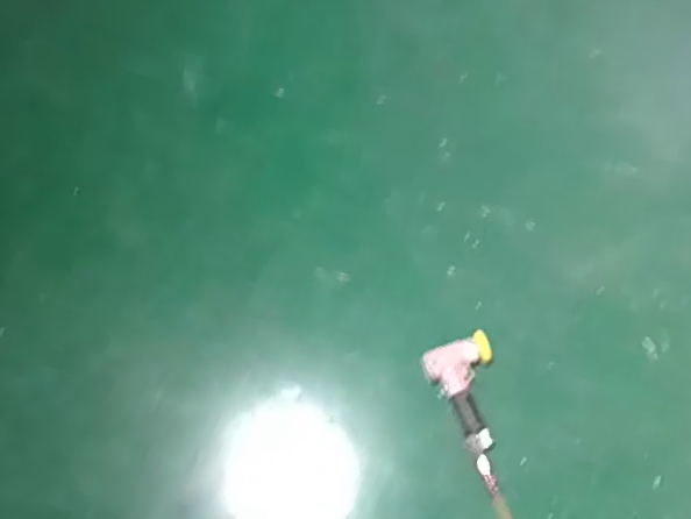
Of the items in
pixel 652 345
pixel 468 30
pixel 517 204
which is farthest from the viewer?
pixel 468 30

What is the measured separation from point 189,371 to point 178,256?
7.43 inches

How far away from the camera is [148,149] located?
1247 mm

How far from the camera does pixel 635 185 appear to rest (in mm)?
1190

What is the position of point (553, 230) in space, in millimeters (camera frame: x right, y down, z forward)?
(355, -49, 1165)

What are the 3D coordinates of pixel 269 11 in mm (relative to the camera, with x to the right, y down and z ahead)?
(-144, -468, 1287)

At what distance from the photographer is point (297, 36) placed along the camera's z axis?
1.28 meters

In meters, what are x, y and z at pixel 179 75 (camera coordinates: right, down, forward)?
(-0.309, -0.344, 1.272)

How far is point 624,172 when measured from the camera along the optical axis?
120.8 centimetres

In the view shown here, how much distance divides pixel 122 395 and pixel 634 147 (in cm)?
96.3

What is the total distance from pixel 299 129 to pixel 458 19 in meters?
0.45

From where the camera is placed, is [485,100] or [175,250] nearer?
[175,250]

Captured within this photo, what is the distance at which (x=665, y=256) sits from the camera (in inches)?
44.53

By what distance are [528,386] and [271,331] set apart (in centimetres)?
40.6

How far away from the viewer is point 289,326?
108.9 centimetres

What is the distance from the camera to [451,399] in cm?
102.9

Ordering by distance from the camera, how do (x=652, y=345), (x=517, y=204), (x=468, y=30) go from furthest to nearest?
1. (x=468, y=30)
2. (x=517, y=204)
3. (x=652, y=345)

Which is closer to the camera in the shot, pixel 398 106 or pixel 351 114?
pixel 351 114

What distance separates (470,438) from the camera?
0.99 metres

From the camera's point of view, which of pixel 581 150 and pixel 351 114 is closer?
pixel 351 114

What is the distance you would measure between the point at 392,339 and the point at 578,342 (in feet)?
0.95

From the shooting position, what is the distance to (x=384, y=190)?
3.723 feet

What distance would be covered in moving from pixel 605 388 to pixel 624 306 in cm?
14.0
